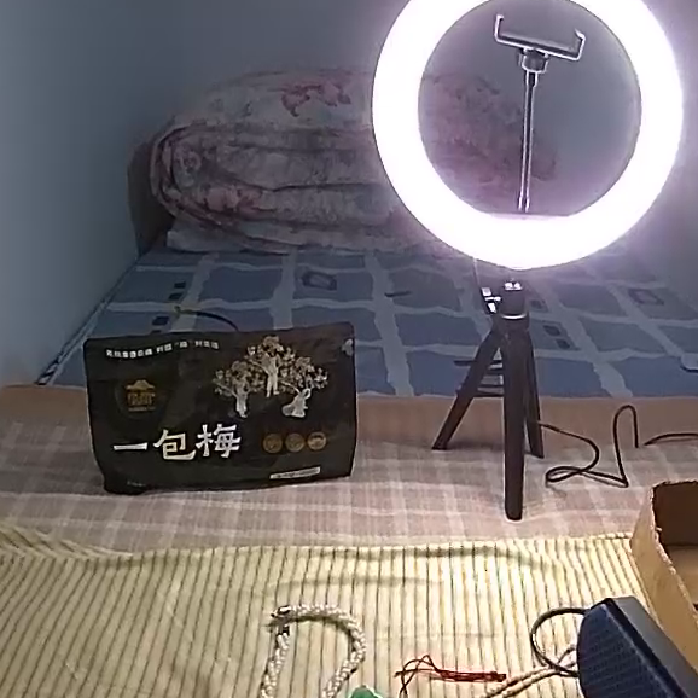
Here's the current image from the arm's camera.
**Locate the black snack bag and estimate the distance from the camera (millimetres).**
(222, 408), 654 millimeters

